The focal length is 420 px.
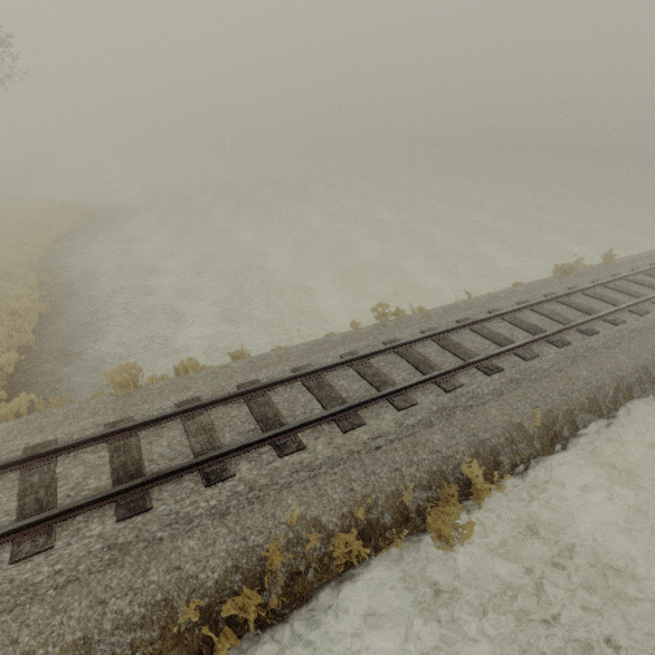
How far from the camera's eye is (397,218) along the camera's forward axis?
29089 millimetres

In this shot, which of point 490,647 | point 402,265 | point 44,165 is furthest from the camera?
point 44,165

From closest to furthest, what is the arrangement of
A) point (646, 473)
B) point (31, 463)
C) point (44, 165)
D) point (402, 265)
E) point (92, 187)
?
point (31, 463)
point (646, 473)
point (402, 265)
point (92, 187)
point (44, 165)

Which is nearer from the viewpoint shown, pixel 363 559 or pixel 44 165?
pixel 363 559

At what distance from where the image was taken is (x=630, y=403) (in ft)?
35.9

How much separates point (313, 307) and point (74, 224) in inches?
670

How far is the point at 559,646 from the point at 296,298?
501 inches

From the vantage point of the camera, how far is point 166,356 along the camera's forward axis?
12.5 meters

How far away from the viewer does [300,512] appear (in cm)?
718

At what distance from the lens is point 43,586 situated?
5974mm

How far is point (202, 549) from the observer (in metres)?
6.58

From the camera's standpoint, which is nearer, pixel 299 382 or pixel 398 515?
pixel 398 515

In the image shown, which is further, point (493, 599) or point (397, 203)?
point (397, 203)

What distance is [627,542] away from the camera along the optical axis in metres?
8.06

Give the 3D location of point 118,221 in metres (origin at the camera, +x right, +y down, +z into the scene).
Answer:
(-13.11, -6.71, 25.42)

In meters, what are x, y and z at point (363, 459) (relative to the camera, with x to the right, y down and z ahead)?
(0.68, 2.51, 8.23)

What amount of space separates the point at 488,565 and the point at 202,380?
7.05 m

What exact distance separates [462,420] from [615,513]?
3.27 metres
